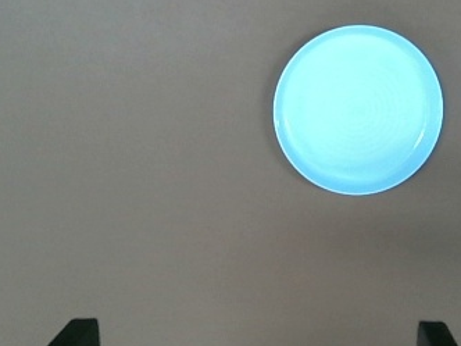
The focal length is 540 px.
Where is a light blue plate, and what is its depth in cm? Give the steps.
Pixel: (360, 107)
Opposite edges: (274, 109), (442, 109)
Span in pixels = 442 - 274 = 168 px
Actual span ≈ 18.4 cm
Distance = focal length · actual span / span in pixels = 540 · 18.4 / 168 = 59.1 cm
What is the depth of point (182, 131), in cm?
60.5
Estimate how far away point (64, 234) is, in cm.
61.9
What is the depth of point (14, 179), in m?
0.61
